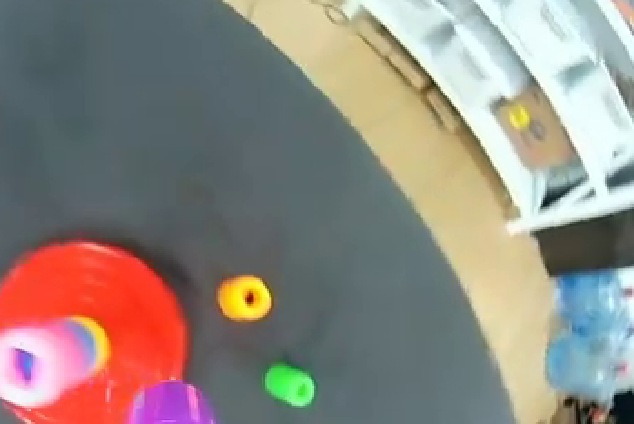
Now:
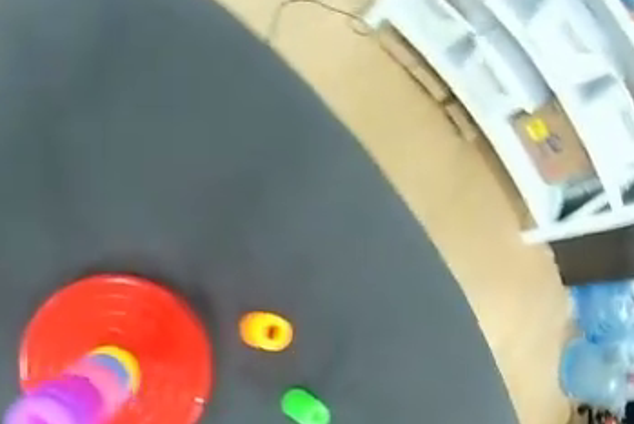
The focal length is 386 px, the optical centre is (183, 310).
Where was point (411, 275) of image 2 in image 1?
[395, 244]
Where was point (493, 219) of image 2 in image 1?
[476, 207]
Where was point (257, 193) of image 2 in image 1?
[232, 158]
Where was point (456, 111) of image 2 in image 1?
[437, 100]
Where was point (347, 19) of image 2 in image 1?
[324, 8]
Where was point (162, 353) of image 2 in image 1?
[133, 323]
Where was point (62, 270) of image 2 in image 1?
[30, 238]
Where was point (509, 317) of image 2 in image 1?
[492, 304]
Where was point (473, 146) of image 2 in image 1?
[454, 136]
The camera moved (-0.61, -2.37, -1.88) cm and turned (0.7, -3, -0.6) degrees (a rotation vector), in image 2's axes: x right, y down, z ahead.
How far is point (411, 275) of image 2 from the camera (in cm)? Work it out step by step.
Same point in image 1: (395, 244)
Lens distortion: too large to triangulate
Estimated depth ≈ 35.4 cm
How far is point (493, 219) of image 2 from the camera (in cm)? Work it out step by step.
Same point in image 1: (476, 207)
Lens distortion: too large to triangulate
Estimated depth ≈ 109.2 cm
